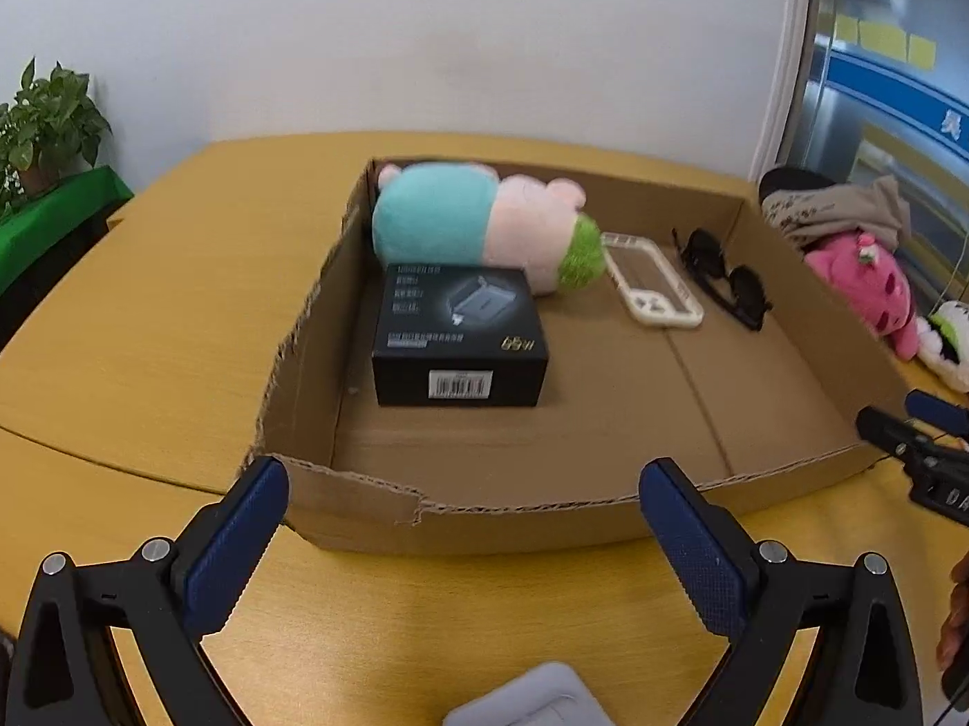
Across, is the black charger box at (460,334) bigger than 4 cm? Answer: Yes.
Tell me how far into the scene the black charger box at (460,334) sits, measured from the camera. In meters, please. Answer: 0.242 m.
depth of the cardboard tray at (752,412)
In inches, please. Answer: 10.6 in.
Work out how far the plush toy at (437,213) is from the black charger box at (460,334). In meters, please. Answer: 0.099 m.
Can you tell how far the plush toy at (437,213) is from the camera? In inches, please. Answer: 11.4 in.
